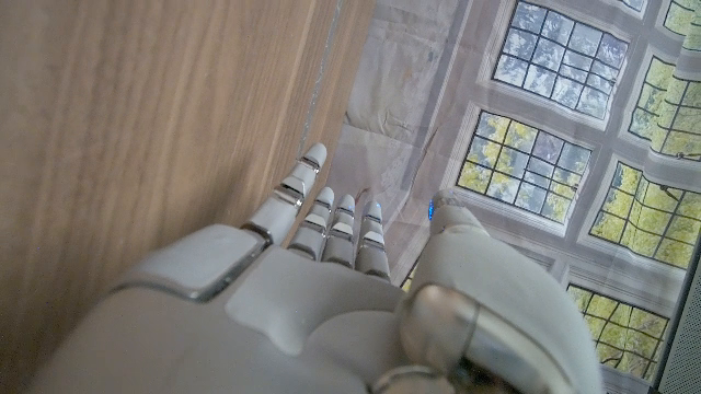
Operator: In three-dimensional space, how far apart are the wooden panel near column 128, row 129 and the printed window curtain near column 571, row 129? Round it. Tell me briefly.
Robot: Best guess: 74 centimetres.
